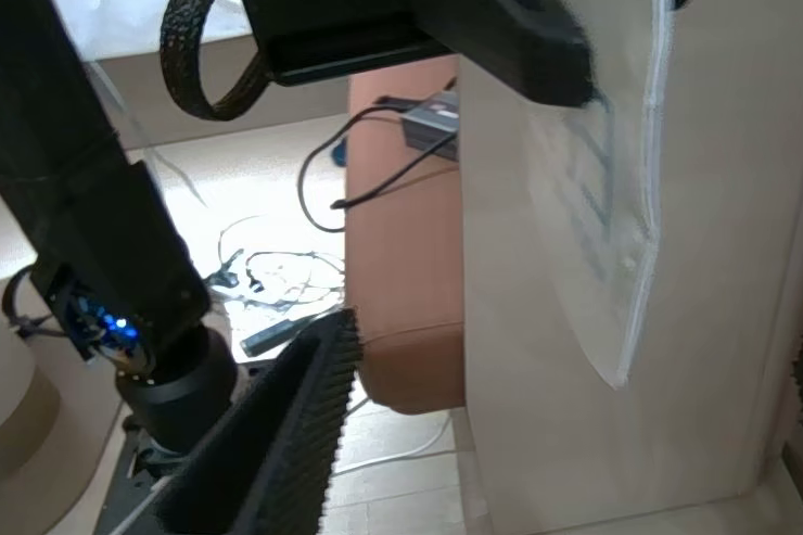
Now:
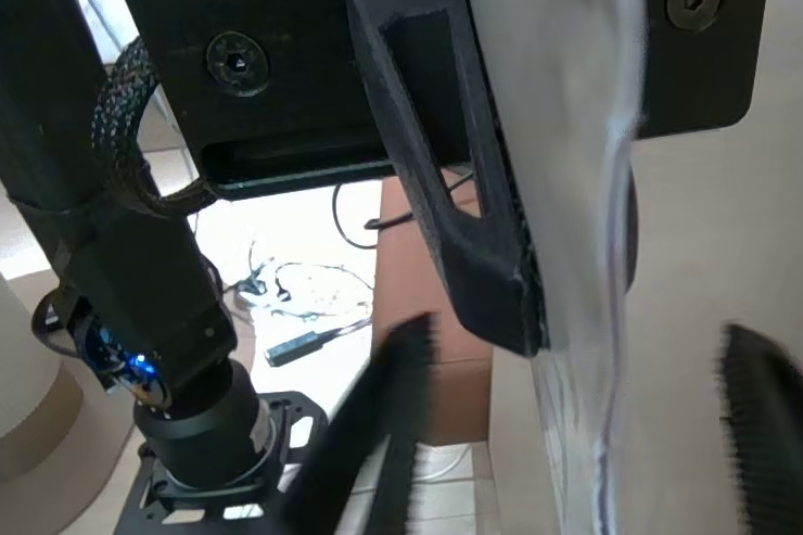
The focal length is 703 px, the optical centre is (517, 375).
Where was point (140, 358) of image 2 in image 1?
[121, 323]
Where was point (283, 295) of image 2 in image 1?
[255, 286]
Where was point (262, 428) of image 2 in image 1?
[241, 391]
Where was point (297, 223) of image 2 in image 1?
[265, 212]
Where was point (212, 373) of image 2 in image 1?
[191, 336]
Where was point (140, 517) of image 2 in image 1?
[128, 485]
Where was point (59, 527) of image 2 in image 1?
[46, 527]
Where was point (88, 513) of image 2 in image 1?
[72, 513]
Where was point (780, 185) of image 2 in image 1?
[730, 133]
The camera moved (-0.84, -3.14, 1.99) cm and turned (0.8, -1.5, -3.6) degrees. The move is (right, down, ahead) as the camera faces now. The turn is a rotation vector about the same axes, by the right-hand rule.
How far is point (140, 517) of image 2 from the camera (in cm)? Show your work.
In image 1: (128, 485)
Lens distortion: small
Without the rotation = (128, 485) rotated by (-0.8, 1.5, 3.6) degrees = (145, 470)
Disparity in y = 470 - 517 = -47 px
Pixels from centre = 470 - 375 = 95 px
Depth = (focal length · move down - pixels from centre · move ahead) / disparity = (703 · (-3.14) - 95 · 1.99) / (-47) = (-2207.42 - 189.05) / (-47) = -2396.47 / (-47) = 51.0 cm
